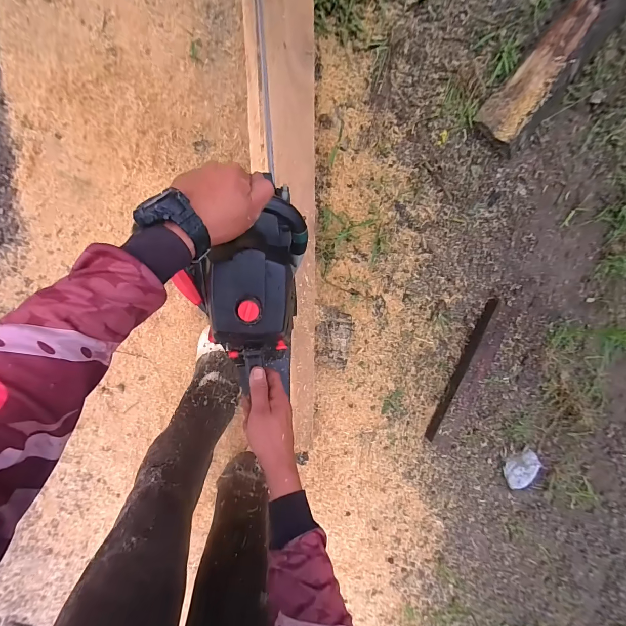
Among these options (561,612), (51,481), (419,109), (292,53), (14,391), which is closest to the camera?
(14,391)

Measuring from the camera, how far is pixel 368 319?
3.337 feet

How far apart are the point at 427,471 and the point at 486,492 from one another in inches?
11.42

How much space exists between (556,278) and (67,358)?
1.329 meters

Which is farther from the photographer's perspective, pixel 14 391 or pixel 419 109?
pixel 419 109

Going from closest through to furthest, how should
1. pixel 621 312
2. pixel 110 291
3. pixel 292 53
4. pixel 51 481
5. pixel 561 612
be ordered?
pixel 110 291
pixel 292 53
pixel 51 481
pixel 621 312
pixel 561 612

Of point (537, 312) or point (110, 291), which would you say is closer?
point (110, 291)

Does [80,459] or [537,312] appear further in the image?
[537,312]

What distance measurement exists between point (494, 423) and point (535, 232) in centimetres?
67.5

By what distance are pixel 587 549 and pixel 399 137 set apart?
1.895 meters

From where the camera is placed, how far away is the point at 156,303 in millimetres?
293

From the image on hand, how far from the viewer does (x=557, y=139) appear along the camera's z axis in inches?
39.96

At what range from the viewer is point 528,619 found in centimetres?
146.8

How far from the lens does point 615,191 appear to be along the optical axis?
107.0 cm

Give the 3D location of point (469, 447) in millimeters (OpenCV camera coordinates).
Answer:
(580, 503, 1206)

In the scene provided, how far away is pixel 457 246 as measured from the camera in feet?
3.370

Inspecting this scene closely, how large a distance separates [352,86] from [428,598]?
1872 mm

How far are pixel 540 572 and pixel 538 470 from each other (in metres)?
0.524

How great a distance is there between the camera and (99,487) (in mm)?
998

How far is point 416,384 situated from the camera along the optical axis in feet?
3.674

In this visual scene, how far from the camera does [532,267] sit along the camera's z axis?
1.083 meters

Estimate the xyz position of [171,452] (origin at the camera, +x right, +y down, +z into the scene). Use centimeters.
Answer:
(-24.1, 23.8, 53.1)

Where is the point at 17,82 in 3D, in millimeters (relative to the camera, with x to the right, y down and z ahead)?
(-722, -560, 769)
